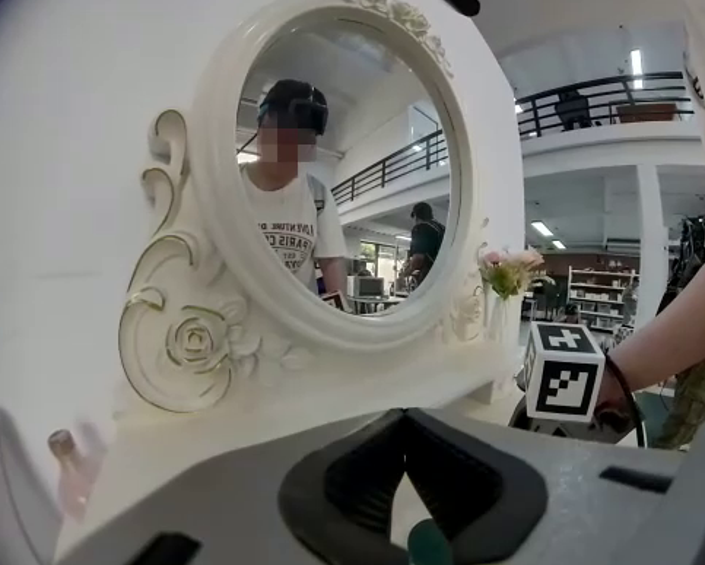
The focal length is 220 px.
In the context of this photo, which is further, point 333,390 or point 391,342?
point 391,342

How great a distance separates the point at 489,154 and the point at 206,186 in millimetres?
669

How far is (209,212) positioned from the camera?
0.207 metres

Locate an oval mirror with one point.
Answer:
(345, 173)

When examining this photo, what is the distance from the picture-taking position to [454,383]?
30.9 cm

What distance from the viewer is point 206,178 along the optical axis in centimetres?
20.1

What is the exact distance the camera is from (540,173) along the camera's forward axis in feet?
6.457

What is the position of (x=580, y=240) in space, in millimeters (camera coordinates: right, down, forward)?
(5820, -1290, 3888)

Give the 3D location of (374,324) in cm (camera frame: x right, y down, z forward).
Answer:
(3.1, 6.3, 32.2)

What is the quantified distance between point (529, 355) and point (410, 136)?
4.598m

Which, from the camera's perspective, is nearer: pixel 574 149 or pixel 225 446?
pixel 225 446

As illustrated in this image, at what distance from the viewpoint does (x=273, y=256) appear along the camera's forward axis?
0.796 feet

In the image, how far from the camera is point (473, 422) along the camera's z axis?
75 millimetres

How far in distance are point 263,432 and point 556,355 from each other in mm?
295

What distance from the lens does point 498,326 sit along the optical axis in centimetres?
52.2

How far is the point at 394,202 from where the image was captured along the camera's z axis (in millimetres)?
3826

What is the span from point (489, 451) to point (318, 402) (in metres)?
0.255

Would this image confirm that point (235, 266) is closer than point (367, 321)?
Yes
